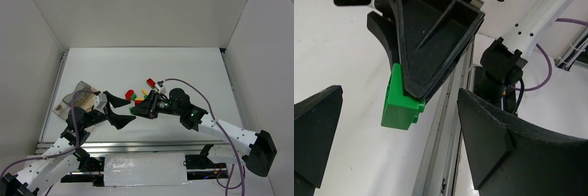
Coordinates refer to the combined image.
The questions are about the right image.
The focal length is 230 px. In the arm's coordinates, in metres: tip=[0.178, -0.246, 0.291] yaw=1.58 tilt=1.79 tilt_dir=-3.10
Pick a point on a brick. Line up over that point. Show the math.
Brick: at (403, 101)
Spot straight below the gripper: (398, 93)
Error right in the image ≈ 0.003 m
Error up in the image ≈ -0.014 m
Image right, in the arm's axes = (cos(yaw), sin(yaw)) = (cos(1.58), sin(1.58)) = (-0.009, 1.000)
Image up, in the arm's axes = (-sin(yaw), cos(yaw)) = (-1.000, -0.009)
Move = error right * image right + error up * image up = 0.003 * (-0.009, 1.000) + (-0.014) * (-1.000, -0.009) = (0.014, 0.003) m
New position = tip + move = (0.178, -0.246) + (0.014, 0.003) = (0.192, -0.243) m
Length of the move = sqrt(0.014^2 + 0.003^2) = 0.014 m
Lined up before the move (within 0.02 m)? 0.014 < 0.02, so yes
